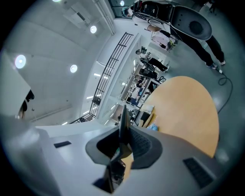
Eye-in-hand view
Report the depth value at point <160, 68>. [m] About 2.189 m from the camera.
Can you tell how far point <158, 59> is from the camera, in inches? 110.6 in or so.
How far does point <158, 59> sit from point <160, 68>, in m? My estimate is 1.253 m.
